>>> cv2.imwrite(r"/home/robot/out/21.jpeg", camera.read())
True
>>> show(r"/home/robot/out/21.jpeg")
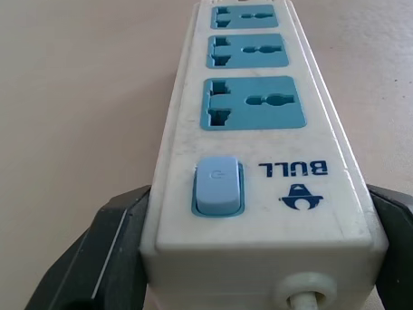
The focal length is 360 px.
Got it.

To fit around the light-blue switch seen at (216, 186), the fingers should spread 1.2 centimeters.
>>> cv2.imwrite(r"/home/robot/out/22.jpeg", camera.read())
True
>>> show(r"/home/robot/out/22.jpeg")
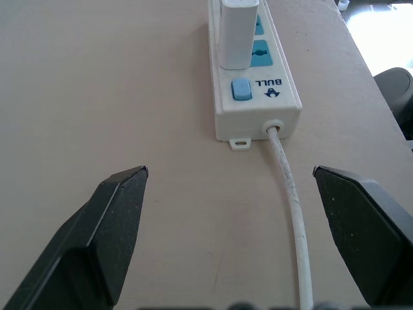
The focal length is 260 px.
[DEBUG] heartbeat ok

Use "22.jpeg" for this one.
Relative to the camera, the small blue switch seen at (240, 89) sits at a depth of 16.8 centimeters.
